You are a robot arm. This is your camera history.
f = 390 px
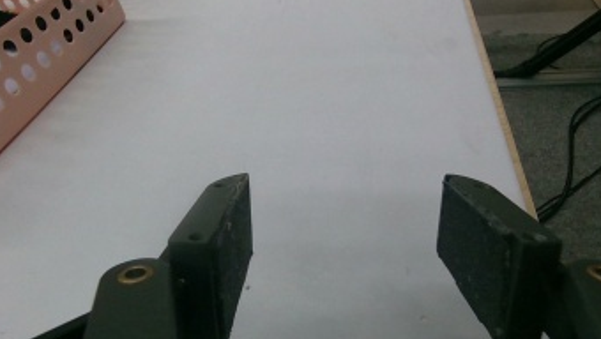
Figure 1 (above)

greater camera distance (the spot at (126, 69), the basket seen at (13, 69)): the spot at (126, 69)
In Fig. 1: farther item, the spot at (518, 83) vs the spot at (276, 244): the spot at (518, 83)
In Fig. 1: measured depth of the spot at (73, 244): 164 mm
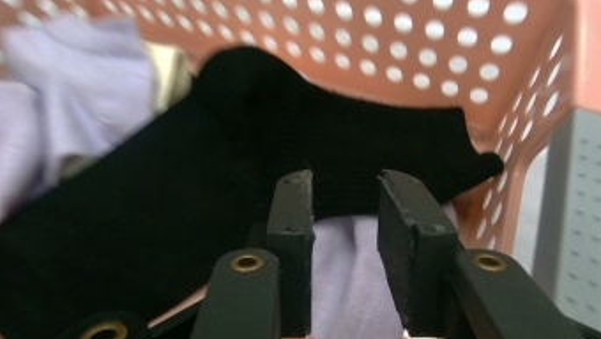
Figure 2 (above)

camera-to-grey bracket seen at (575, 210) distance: 94 mm
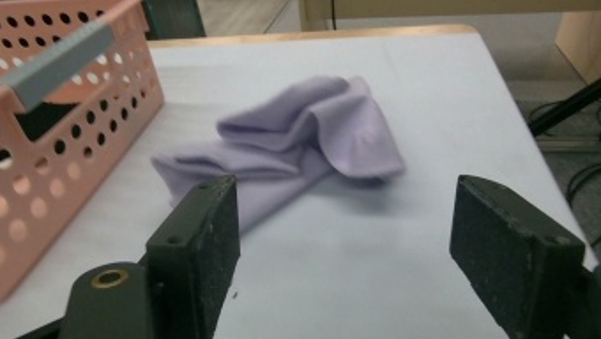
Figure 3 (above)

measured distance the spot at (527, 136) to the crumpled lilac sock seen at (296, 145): 141 mm
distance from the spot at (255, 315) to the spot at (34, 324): 98 mm
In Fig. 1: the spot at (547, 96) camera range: 1157 mm
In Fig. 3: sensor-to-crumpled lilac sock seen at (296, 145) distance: 210 mm
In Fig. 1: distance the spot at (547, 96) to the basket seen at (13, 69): 1322 mm
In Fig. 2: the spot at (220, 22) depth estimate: 231 mm
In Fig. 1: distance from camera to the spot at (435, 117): 179 mm
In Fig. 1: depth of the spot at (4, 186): 200 mm
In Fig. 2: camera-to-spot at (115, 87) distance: 190 mm
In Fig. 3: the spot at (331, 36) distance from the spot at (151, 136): 248 mm
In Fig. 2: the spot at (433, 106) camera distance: 200 mm
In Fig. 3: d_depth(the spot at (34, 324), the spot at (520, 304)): 99 mm
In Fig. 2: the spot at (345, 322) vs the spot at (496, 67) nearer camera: the spot at (345, 322)
